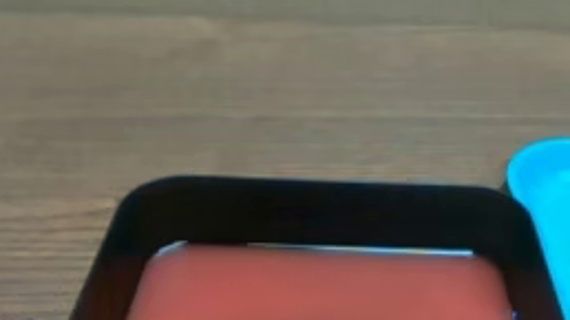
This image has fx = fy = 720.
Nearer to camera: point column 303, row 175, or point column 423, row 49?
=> Point column 303, row 175 is closer to the camera.
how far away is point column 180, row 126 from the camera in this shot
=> 45.9 centimetres from the camera.
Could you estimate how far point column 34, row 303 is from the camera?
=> Roughly 34.1 centimetres from the viewpoint.
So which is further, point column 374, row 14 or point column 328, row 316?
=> I'd go with point column 374, row 14.
